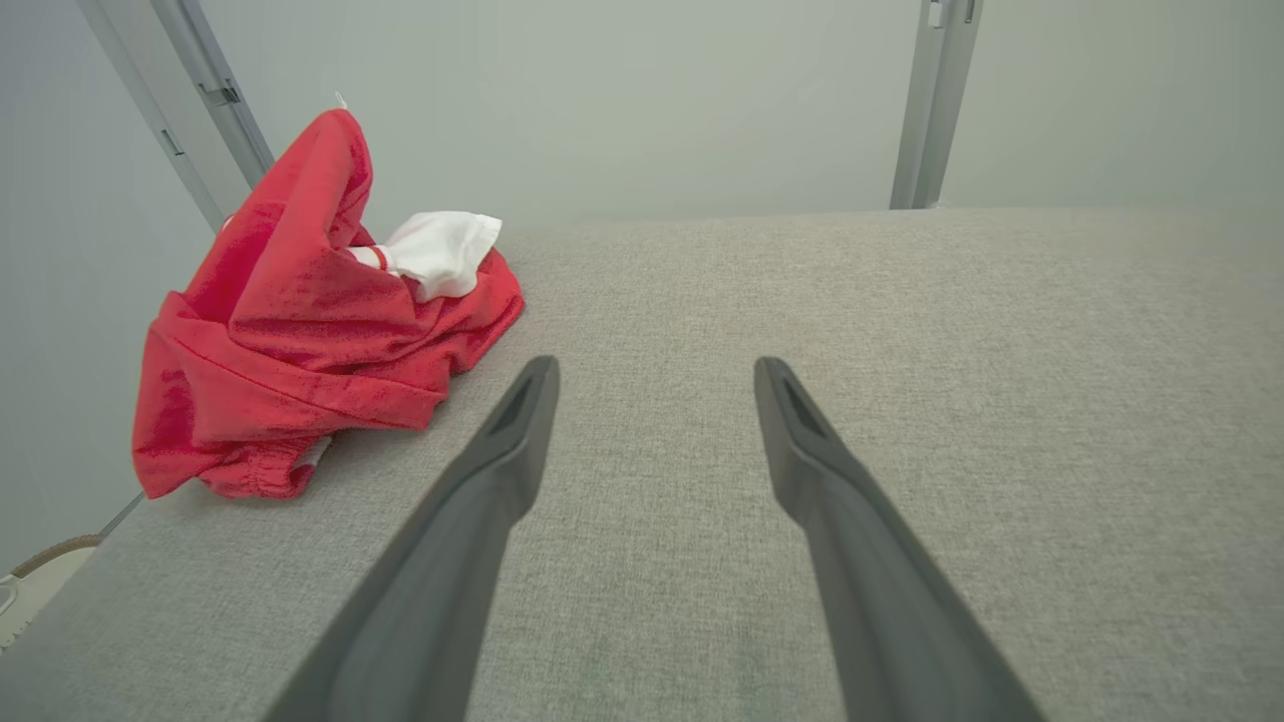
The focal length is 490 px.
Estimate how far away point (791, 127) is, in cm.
62.6
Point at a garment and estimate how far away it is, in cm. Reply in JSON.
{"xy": [291, 330], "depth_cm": 20.2}
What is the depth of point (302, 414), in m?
0.20
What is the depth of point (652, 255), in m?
0.35
